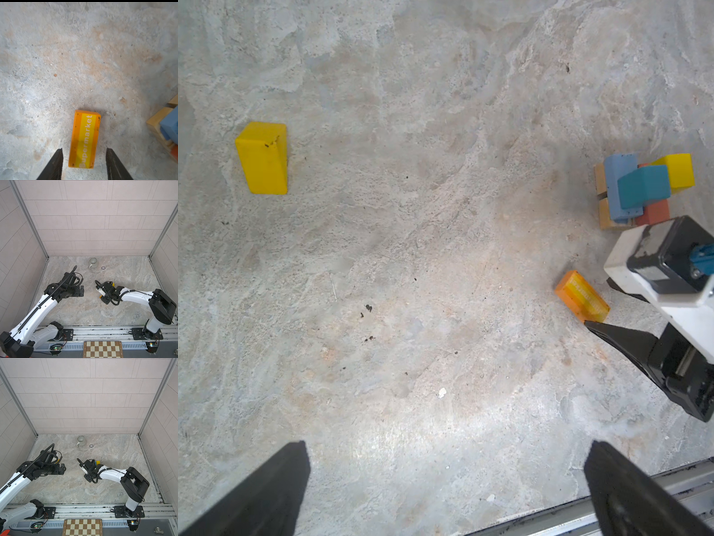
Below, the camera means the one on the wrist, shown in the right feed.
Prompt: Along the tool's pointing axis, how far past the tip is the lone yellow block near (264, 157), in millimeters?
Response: Close to 196 mm.

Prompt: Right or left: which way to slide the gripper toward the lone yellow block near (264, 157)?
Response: Confirmed: left.

